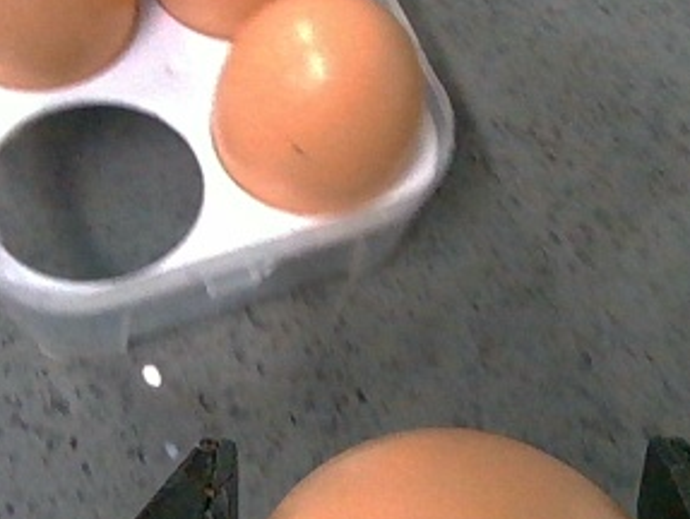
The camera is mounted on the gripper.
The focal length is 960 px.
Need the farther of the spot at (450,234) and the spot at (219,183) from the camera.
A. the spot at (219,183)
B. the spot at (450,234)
B
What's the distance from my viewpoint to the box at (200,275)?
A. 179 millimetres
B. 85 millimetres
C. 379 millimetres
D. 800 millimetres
A
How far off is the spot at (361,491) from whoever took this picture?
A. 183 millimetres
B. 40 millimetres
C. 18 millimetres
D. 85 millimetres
D
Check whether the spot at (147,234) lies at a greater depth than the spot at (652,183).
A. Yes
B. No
B
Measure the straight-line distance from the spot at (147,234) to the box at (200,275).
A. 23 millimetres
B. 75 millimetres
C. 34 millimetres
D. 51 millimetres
A
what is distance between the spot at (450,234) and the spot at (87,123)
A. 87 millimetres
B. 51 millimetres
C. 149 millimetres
A
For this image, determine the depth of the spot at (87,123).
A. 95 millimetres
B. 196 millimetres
B
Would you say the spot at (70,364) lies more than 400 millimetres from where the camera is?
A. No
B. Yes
A
